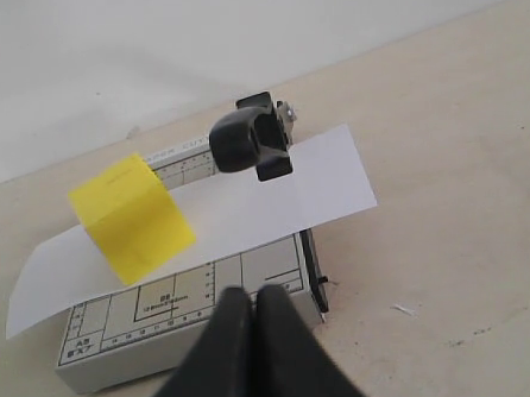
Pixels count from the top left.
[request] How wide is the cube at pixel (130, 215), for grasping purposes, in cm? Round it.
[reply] approximately 6 cm
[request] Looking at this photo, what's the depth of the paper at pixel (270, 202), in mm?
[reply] approximately 439 mm
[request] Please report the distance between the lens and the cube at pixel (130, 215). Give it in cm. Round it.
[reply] approximately 40 cm
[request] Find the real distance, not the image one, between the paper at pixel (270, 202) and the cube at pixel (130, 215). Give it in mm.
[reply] approximately 104 mm
